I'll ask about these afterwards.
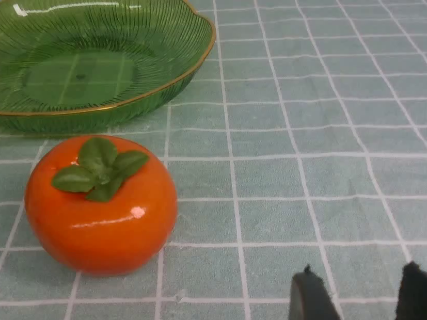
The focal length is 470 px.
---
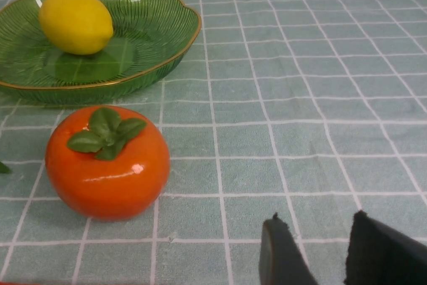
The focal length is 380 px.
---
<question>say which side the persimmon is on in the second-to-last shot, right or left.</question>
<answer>left</answer>
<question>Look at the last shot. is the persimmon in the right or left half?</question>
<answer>left</answer>
